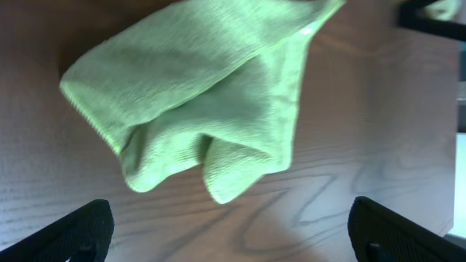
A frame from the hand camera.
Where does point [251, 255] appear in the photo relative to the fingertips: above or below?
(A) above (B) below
(B) below
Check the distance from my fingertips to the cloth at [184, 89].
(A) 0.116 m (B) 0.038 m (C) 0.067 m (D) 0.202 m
(A) 0.116 m
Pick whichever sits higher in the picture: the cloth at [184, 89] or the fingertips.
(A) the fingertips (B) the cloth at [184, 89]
(B) the cloth at [184, 89]
